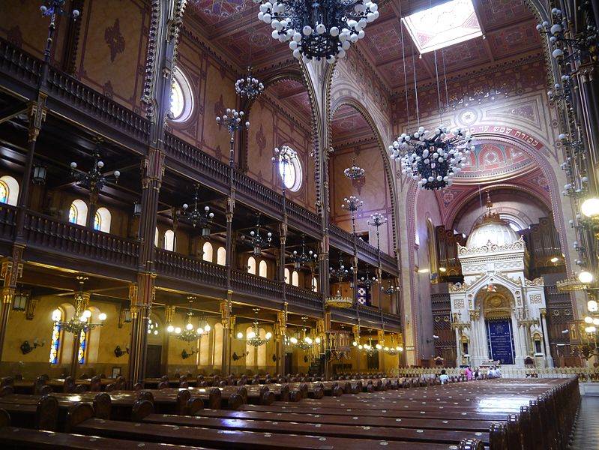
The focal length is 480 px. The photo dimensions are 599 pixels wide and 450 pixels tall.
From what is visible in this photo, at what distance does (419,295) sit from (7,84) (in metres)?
25.2

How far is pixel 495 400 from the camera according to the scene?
7.11 metres

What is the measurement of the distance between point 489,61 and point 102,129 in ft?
77.4

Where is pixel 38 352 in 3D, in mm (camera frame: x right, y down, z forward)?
(-8078, 3958, 14945)

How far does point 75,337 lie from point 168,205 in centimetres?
587

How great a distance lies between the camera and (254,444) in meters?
3.08

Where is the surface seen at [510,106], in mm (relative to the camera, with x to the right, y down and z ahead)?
(12174, -6843, 27797)

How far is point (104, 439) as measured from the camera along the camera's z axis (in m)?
3.04

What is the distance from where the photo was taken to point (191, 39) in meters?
21.0

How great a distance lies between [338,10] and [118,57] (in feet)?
34.4

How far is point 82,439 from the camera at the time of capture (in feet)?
9.93

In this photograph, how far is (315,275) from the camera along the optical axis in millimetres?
28469

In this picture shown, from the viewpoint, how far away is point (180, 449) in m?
2.70

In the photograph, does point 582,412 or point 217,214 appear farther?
point 217,214

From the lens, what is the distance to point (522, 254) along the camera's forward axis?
99.8ft

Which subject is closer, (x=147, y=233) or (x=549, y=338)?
(x=147, y=233)

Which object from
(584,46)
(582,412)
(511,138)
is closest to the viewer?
(584,46)

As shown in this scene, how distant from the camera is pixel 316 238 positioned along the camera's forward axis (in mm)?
22141

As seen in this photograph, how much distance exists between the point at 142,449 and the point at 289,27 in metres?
9.46

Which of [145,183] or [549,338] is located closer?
[145,183]

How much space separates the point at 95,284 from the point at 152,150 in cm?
418

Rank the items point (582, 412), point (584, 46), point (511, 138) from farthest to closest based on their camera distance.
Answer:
point (511, 138) > point (582, 412) > point (584, 46)

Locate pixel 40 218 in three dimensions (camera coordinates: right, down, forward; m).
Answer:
(-5.84, -0.14, 10.86)
